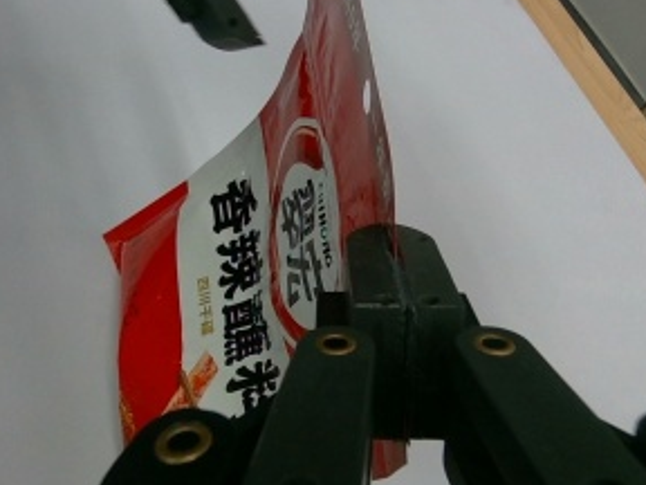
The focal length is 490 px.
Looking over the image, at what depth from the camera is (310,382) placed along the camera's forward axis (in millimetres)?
65

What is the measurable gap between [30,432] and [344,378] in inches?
9.07

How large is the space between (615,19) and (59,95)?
60.65 inches

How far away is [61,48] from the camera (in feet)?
1.078

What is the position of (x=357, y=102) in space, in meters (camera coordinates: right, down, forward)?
(0.008, -0.033, 0.113)

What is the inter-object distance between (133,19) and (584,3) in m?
1.499

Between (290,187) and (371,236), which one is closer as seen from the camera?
(371,236)

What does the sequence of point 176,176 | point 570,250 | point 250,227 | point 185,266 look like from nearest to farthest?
point 250,227, point 185,266, point 176,176, point 570,250

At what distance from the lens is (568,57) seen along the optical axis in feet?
1.586

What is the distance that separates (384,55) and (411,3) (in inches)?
3.06

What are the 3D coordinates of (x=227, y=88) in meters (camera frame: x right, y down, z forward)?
(-0.067, -0.109, 0.346)

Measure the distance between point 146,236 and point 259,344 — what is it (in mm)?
97

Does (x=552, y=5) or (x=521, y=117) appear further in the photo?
(x=552, y=5)

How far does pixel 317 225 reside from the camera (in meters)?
0.155

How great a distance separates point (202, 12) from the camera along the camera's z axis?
152 millimetres

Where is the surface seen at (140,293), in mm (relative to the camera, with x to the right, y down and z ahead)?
(-90, 25, 244)

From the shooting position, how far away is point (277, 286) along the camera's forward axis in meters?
0.185

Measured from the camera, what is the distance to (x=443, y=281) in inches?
3.42

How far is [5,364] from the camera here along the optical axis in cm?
24.3

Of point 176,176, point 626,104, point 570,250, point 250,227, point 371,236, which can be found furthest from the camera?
point 626,104

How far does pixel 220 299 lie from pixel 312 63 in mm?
108

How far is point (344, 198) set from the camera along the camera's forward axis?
0.132 meters

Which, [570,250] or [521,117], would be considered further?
[521,117]
